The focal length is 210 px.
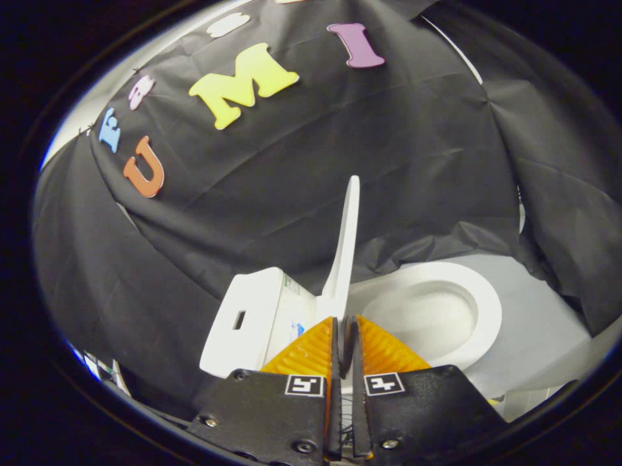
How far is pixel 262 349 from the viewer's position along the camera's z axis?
1.117 ft

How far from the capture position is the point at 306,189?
950 mm

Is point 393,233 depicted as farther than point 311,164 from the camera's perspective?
Yes

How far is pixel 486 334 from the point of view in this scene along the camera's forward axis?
263 millimetres

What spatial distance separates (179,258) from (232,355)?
1.165m

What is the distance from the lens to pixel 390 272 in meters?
1.206

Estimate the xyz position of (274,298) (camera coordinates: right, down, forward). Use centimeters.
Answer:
(-9.2, 17.9, 47.5)

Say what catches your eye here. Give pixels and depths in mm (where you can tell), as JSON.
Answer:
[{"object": "small square marker", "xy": [304, 386]}, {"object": "toilet lid", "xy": [343, 249]}, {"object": "black cloth wall", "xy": [312, 168], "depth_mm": 881}, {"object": "bowl", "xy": [426, 317], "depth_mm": 482}, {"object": "pale grey floor", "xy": [539, 323]}, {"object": "toilet seat", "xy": [480, 303], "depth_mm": 338}]

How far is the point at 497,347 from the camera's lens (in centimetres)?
36.7

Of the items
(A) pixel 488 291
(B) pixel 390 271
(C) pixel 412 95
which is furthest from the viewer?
(B) pixel 390 271

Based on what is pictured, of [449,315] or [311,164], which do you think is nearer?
[449,315]

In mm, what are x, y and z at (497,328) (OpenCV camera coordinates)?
(377, 235, 254)

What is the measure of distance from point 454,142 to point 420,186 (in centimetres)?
30.5

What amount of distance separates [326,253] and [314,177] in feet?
1.702

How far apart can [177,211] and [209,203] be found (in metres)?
0.268

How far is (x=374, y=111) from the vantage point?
68.4 centimetres

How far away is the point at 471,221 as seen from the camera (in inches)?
33.75

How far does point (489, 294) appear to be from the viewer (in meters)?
0.338
